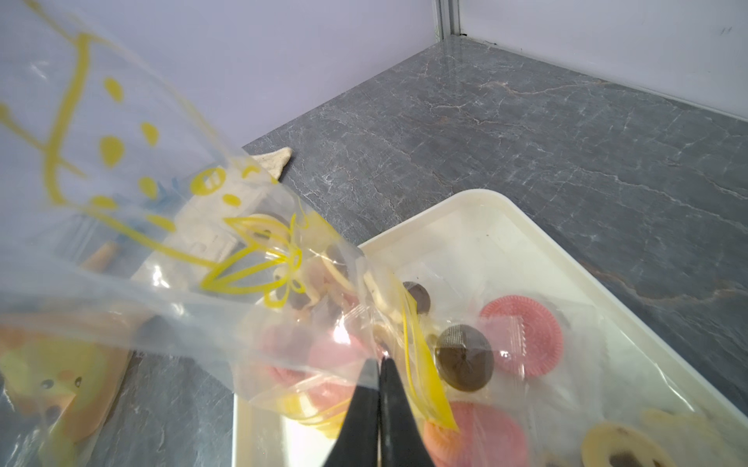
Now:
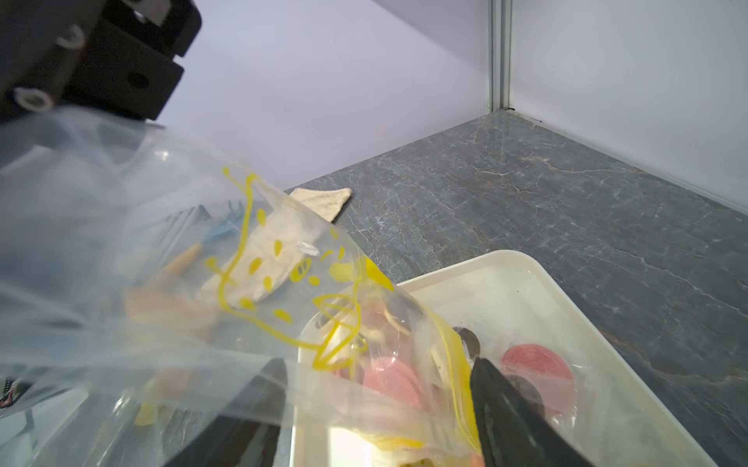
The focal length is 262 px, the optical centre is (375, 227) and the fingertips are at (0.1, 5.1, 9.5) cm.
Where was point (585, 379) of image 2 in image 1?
[573, 324]
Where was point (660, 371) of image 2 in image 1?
[646, 298]
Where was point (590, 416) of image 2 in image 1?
[583, 365]
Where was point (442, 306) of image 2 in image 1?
[404, 267]
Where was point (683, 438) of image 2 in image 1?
[682, 368]
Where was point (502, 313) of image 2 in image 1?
[472, 265]
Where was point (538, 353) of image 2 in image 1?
[517, 304]
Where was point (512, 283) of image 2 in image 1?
[480, 227]
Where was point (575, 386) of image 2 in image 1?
[562, 334]
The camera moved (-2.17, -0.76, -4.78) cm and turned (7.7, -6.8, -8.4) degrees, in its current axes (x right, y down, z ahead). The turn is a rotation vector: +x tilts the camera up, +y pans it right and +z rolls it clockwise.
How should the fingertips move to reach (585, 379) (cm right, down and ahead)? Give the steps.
Match in image 1: (573, 324)
Lens distortion: small, but non-square pixels can throw off triangulation
Estimated depth ≈ 17.5 cm
Right of the camera ≈ 14.1 cm
Down from the camera ≈ 9.6 cm
From the fingertips = (right, down, depth) - fingertips = (14.1, 9.6, 17.5) - (0.1, 5.1, 9.5) = (14.0, 4.5, 8.0) cm
Between the fingers? no
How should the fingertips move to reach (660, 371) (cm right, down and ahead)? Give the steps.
Match in image 1: (646, 298)
Lens distortion: small
With the camera's turn undone = (646, 298) rotated by (-7.7, 6.8, 8.4) degrees = (721, 403)
Disparity in x = 721 - 660 = 61 px
Pixels from centre = 721 - 375 = 346 px
Depth = (focal length * move right - pixels from centre * move ahead) / disparity = (262 * (-2.17) - 346 * (-4.78)) / 61 = (-568.54 - (-1653.88)) / 61 = 1085.34 / 61 = 17.8 cm
Right of the camera ≈ 19.4 cm
Down from the camera ≈ 9.3 cm
From the fingertips = (right, down, depth) - fingertips = (19.4, 9.3, 17.8) - (0.1, 5.1, 9.5) = (19.3, 4.2, 8.3) cm
Between the fingers? no
